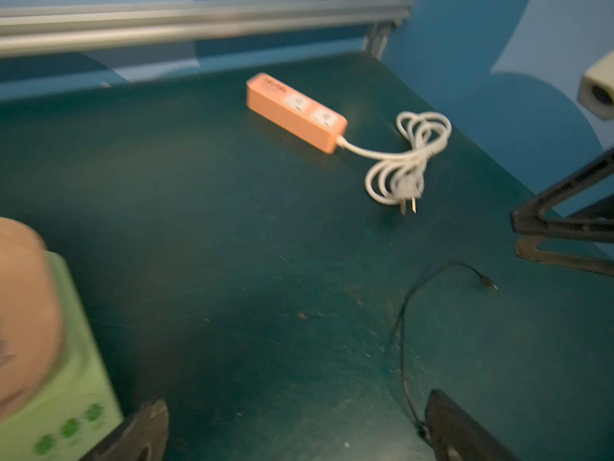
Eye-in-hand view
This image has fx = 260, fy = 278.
The point at (439,358) and the point at (330,392): which is further from the camera? Answer in a sentence.
Answer:
Of the pair the point at (439,358) and the point at (330,392), the one farther out is the point at (439,358).
What's the distance from my viewpoint to the point at (305,426) in cm? Answer in a sentence.
Answer:
From where the picture was taken, the point at (305,426) is about 20.5 cm away.
Say the depth of the point at (65,136). Use cm. Answer in a sentence.
Answer:
The point at (65,136) has a depth from the camera of 30.9 cm.
